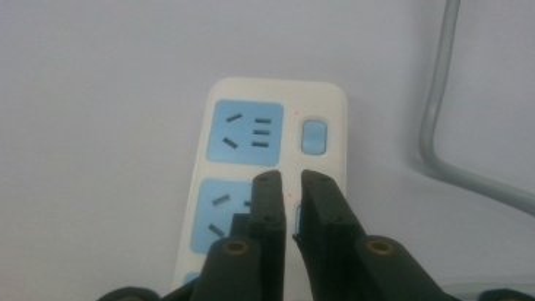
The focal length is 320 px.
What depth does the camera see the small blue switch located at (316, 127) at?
Maybe 0.153 m.

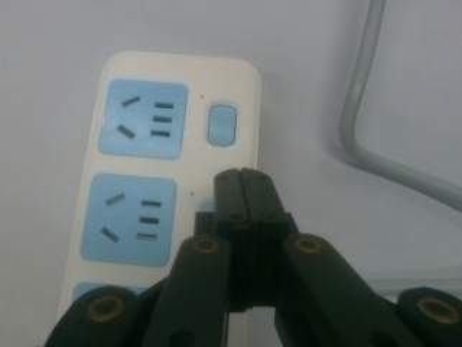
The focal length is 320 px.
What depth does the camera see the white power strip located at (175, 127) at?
Maybe 0.131 m.

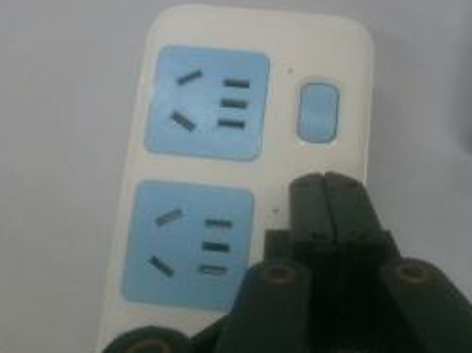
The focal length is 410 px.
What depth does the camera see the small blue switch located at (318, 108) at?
Maybe 0.122 m.

